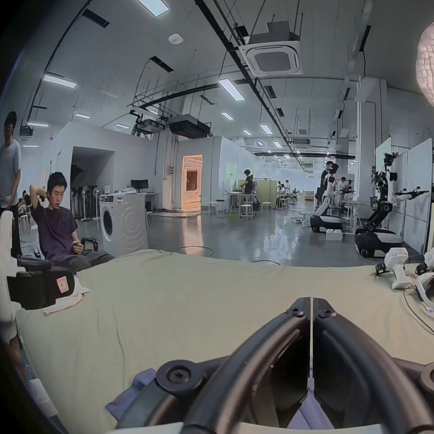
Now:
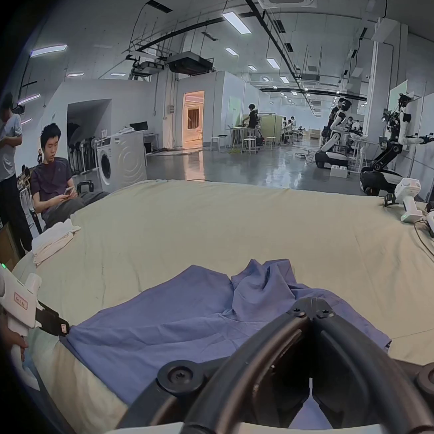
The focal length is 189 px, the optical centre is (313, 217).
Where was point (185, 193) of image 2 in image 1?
[187, 270]
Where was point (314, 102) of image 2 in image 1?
[306, 165]
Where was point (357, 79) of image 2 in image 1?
[345, 139]
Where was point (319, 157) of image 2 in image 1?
[314, 221]
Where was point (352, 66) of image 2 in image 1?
[339, 127]
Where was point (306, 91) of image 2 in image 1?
[298, 154]
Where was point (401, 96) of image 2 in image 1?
[386, 156]
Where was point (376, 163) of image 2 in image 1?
[368, 224]
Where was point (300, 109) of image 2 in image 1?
[294, 171]
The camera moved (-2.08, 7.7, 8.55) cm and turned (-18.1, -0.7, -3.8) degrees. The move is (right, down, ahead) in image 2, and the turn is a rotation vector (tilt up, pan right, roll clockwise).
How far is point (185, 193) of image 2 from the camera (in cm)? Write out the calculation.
Match in image 1: (187, 270)
Lens distortion: too large to triangulate
Depth ≈ 76.9 cm
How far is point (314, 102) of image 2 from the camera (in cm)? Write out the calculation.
Match in image 1: (306, 165)
Lens distortion: too large to triangulate
Depth ≈ 588.5 cm
